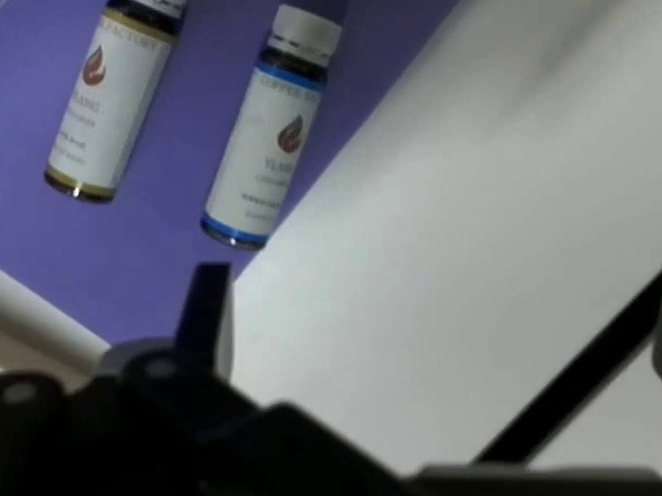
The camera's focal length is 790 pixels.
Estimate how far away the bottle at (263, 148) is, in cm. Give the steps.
True size ~ 7.7 cm
Endpoints: (230, 244), (311, 14)
Size in pixels = sqrt((311 - 230)**2 + (244 - 14)**2) = 244 px
Depth = focal length * true size / size in pixels = 790 * 7.7 / 244 = 24.9 cm
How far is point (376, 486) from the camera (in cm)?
8.5
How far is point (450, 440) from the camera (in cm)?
30.8
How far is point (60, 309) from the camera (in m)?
0.285
